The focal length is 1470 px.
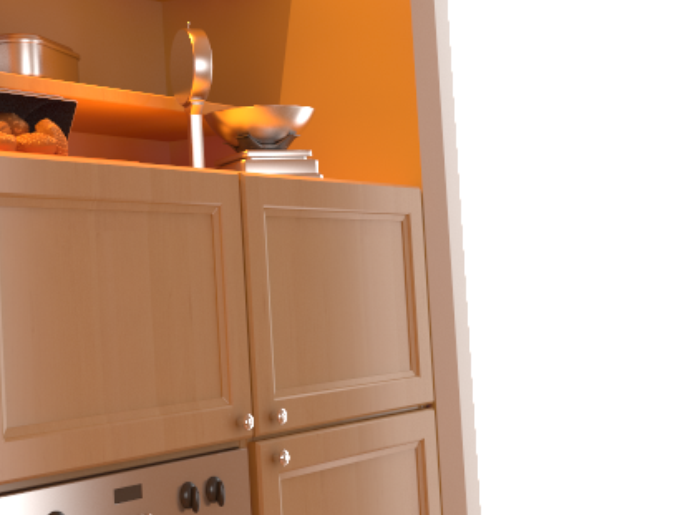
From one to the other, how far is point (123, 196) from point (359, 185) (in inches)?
25.7

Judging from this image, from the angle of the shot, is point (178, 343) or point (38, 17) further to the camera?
point (38, 17)

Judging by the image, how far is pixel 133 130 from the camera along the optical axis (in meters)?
2.89

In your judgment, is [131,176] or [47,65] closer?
[131,176]

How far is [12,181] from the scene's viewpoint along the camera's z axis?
1.86m

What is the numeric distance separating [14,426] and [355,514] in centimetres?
84

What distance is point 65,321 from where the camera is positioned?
194cm

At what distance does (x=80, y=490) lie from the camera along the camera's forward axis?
1.94 meters

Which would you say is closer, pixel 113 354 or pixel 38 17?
pixel 113 354

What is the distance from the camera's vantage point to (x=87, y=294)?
1.98m

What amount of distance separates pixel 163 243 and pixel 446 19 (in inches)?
92.2

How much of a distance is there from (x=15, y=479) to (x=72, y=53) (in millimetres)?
974

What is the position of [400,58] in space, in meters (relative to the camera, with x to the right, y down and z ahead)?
(0.11, -0.38, 2.83)

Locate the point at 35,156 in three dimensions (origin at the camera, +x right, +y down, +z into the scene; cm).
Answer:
(-40, -13, 190)

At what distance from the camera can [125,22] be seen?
302 centimetres

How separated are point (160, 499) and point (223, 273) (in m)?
0.36

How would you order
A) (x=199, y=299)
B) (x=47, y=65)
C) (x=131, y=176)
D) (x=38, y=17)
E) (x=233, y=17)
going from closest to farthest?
(x=131, y=176)
(x=199, y=299)
(x=47, y=65)
(x=38, y=17)
(x=233, y=17)

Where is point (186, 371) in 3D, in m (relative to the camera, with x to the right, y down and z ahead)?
(-0.23, 0.17, 2.16)

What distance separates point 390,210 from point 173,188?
645 millimetres

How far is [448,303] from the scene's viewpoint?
9.41 ft

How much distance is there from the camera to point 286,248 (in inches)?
94.8

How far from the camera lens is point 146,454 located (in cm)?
205

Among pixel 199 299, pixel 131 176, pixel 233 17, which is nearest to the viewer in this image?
pixel 131 176
